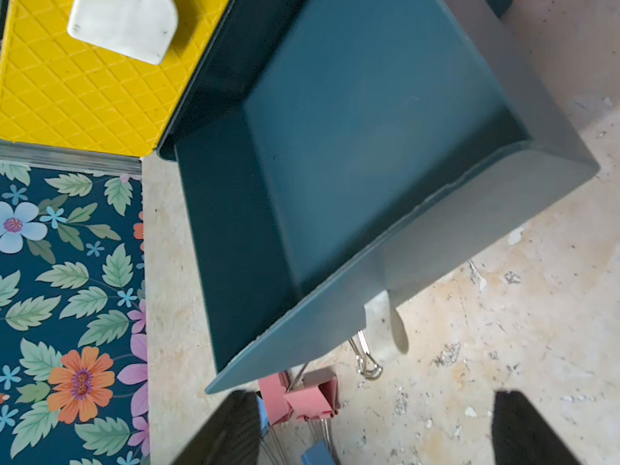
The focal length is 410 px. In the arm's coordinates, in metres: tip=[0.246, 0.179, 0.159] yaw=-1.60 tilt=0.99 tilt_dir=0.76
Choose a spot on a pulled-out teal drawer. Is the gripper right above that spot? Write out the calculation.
Pulled-out teal drawer: pixel (366, 95)
Going straight down, the gripper lands at: (605, 333)
Error right in the image: about -0.073 m
Error up in the image: about 0.109 m
Image right, in the arm's axes = (cos(yaw), sin(yaw)) = (cos(-1.60), sin(-1.60)) = (-0.029, -1.000)
Image up, in the arm's axes = (-sin(yaw), cos(yaw)) = (1.000, -0.029)
Move = error right * image right + error up * image up = -0.073 * (-0.029, -1.000) + 0.109 * (1.000, -0.029) = (0.111, 0.070) m
Target = tip + move = (0.246, 0.179) + (0.111, 0.070) = (0.357, 0.249) m
Distance to move = sqrt(0.111^2 + 0.070^2) = 0.131 m
Lined up (within 0.02 m)? 0.131 >= 0.02, so no
